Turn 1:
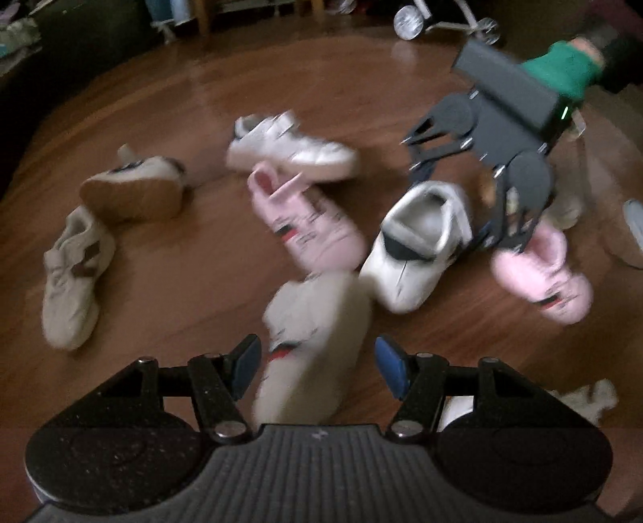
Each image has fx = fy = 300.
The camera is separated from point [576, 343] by 24 centimeters.
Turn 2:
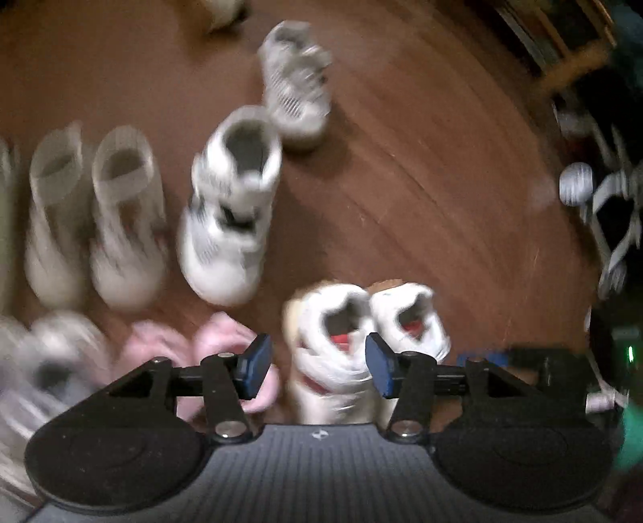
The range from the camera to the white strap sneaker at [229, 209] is 20 centimeters.
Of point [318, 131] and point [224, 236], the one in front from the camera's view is point [224, 236].
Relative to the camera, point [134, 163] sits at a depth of 18 centimeters.
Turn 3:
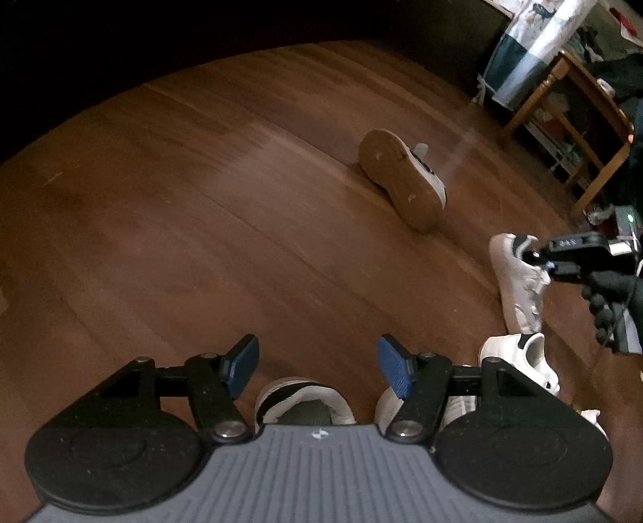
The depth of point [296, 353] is 24 centimeters.
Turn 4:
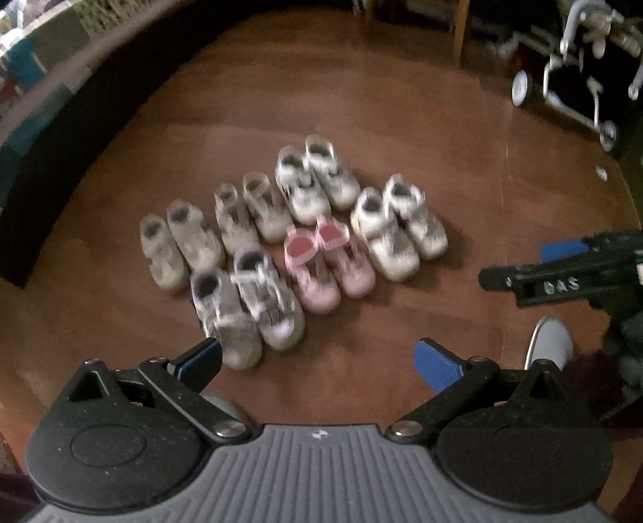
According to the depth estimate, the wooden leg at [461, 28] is 74 centimeters from the camera.
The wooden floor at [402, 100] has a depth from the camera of 73 centimeters.
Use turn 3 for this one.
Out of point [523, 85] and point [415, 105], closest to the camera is point [415, 105].
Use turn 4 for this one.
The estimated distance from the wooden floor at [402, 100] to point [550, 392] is 84 centimeters.
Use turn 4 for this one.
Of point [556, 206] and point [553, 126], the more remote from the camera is point [553, 126].
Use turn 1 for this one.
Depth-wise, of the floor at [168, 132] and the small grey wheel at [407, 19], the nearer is the floor.
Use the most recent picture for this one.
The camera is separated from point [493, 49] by 97 centimeters.
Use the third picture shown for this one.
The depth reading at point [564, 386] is 33 centimeters.
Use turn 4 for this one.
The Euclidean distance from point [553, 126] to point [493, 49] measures 59 centimeters.
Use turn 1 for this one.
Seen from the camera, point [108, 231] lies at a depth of 32 centimeters.
